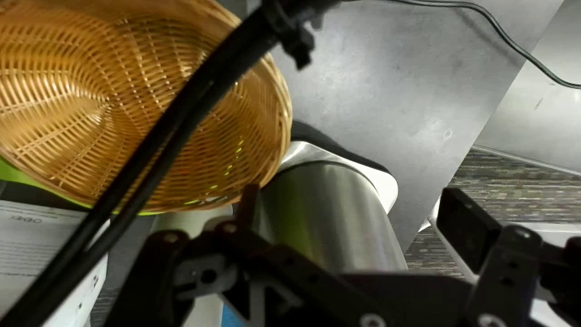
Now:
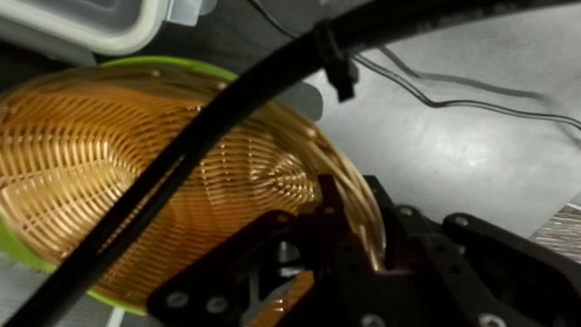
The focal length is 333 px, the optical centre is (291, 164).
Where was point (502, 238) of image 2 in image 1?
on the gripper
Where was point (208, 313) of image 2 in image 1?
on the gripper
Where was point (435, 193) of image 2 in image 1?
[372, 106]
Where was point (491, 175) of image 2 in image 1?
[419, 81]
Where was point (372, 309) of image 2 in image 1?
on the gripper
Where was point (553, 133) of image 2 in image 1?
[463, 31]
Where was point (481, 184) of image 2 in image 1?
[412, 92]
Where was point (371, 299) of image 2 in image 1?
on the gripper
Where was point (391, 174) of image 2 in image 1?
[325, 90]
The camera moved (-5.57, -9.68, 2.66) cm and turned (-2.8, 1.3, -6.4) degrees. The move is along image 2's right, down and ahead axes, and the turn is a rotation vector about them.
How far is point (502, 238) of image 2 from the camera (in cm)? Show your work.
Same point in image 1: it moves with the camera, so can't triangulate
Depth ≈ 11.1 cm
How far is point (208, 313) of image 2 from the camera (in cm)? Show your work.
Same point in image 1: it moves with the camera, so can't triangulate
Depth ≈ 8.3 cm
